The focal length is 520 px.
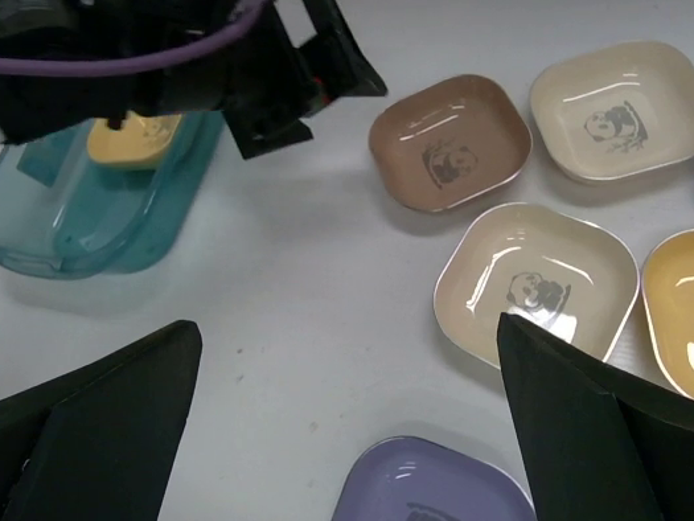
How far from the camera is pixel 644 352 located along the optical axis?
1.300 feet

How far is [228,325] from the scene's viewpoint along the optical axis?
1.721 feet

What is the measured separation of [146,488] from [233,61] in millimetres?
292

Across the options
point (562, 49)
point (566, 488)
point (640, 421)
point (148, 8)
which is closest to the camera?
point (640, 421)

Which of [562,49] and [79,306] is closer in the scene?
[562,49]

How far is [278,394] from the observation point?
0.477 meters

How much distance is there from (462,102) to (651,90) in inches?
7.04

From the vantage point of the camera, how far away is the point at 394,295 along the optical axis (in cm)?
48.2

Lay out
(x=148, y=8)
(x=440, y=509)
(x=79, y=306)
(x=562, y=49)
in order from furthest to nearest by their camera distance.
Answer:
(x=79, y=306) > (x=562, y=49) > (x=440, y=509) > (x=148, y=8)

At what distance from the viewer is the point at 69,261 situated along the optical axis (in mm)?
515

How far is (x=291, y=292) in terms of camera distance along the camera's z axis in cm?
51.8

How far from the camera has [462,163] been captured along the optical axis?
517mm

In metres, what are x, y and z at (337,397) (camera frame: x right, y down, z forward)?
(-0.008, 0.120, 0.459)

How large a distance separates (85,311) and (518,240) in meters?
0.471

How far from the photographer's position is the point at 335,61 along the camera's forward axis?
0.388 meters

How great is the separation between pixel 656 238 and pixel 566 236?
72mm

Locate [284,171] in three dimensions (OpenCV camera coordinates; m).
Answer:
(-0.069, -0.099, 0.586)

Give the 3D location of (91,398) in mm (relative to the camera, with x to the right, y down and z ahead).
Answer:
(-45, 24, 93)

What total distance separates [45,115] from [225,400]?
11.79 inches

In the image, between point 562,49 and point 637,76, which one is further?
point 562,49

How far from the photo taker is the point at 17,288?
639 millimetres

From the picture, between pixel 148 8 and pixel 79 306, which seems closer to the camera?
pixel 148 8

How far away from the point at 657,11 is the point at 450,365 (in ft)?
1.404
